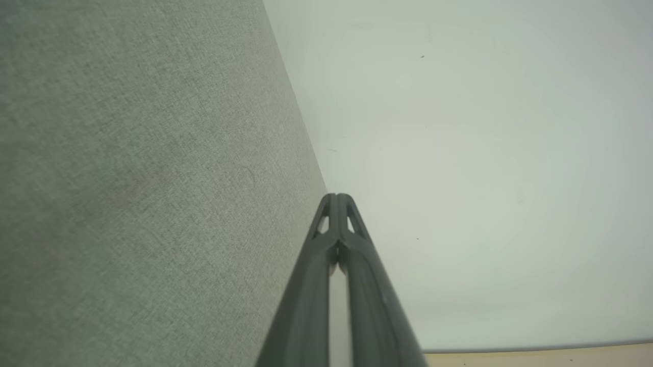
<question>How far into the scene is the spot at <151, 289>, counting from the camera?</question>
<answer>13.8 cm</answer>
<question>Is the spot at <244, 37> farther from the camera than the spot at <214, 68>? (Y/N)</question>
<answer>Y</answer>
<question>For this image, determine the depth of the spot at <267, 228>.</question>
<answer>25.9 cm</answer>
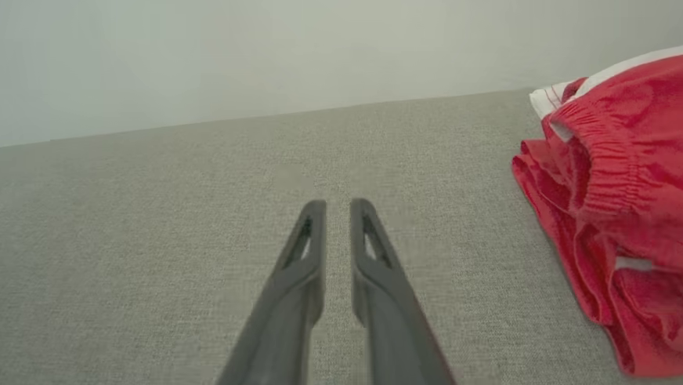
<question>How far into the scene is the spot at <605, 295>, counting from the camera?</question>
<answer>18.0 cm</answer>
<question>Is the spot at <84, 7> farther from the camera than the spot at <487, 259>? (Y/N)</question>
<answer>Y</answer>
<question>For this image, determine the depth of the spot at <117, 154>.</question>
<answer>42.0 cm</answer>
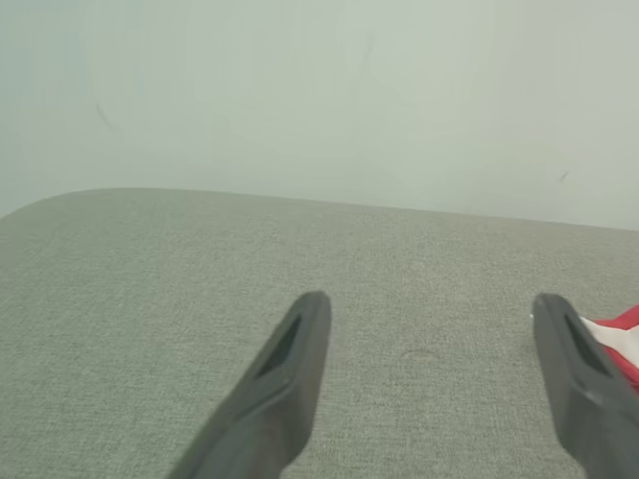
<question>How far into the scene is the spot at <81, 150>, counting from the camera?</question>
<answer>70.4 cm</answer>
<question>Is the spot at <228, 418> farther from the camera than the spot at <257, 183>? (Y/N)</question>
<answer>N</answer>
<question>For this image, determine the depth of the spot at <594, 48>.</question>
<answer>57.4 cm</answer>
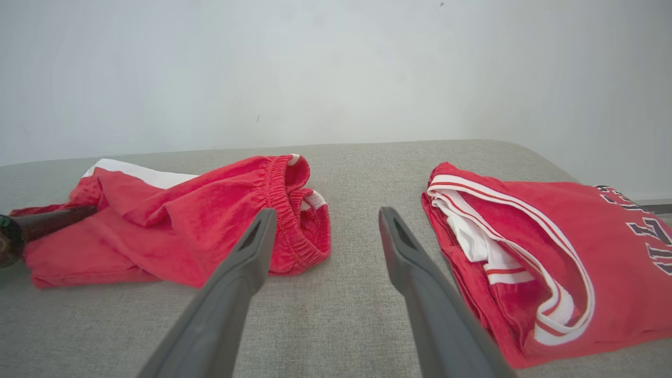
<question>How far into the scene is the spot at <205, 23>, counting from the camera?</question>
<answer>46.9 cm</answer>
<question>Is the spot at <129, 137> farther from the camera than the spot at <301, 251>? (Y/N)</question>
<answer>Y</answer>
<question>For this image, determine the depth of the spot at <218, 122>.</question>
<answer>57.6 cm</answer>
